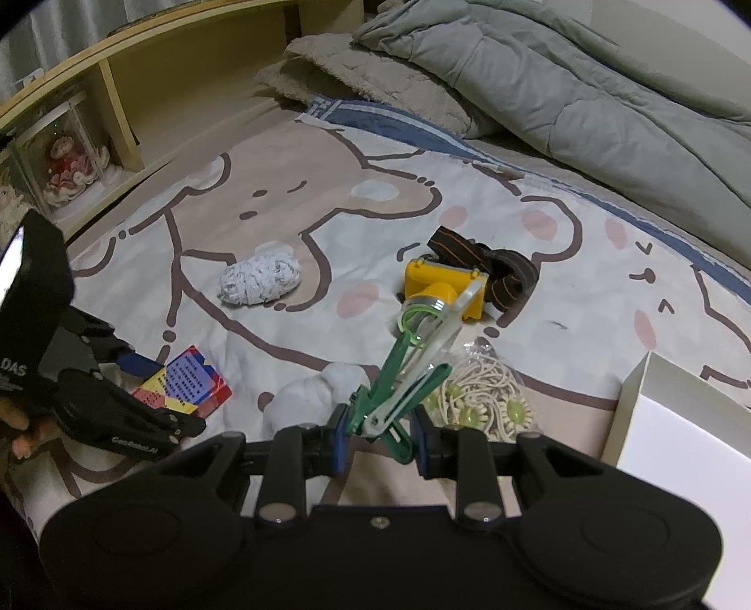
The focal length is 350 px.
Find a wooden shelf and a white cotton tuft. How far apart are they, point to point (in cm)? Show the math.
Wooden shelf: at (141, 94), depth: about 55.9 cm
White cotton tuft: at (315, 390), depth: about 23.5 cm
Difference in the image plane: about 82.3 cm
Depth difference = 55.9 - 23.5 = 32.4 cm
Total distance = sqrt(difference in the image plane^2 + depth difference^2) = sqrt(82.3^2 + 32.4^2) = 88.4 cm
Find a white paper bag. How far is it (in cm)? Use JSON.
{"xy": [657, 423], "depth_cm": 22.6}
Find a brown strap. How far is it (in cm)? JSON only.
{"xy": [508, 275], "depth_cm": 28.7}
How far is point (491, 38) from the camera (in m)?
0.479
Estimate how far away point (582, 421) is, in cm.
24.1
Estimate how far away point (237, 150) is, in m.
0.468
